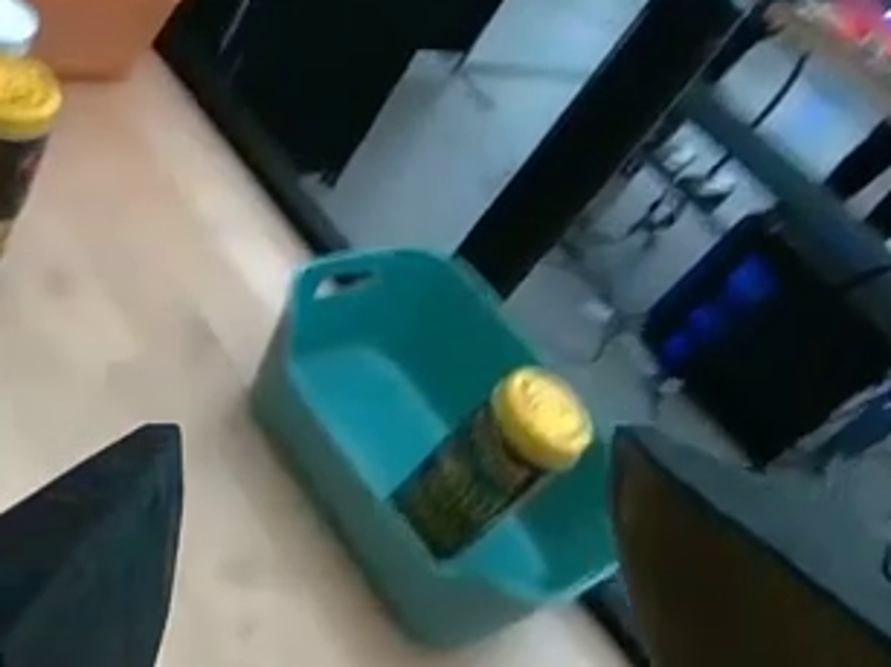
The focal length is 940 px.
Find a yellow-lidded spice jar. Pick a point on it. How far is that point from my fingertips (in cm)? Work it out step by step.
Where the fingertips would meet: at (400, 458), depth ≈ 10.9 cm
Yellow-lidded spice jar: at (518, 442), depth ≈ 42.9 cm
Forward = object depth - fingertip depth = 42.9 - 10.9 = 32.0 cm
Right of the fingertips ≈ 8.5 cm
Down from the fingertips ≈ 4.7 cm
Total distance = sqrt(forward^2 + right^2 + down^2) = sqrt(32.0^2 + 8.5^2 + 4.7^2) = 33.4 cm
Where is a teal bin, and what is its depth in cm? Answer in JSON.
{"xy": [396, 346], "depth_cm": 57.2}
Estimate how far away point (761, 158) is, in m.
2.454
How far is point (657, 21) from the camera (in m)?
1.482
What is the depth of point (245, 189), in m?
0.650
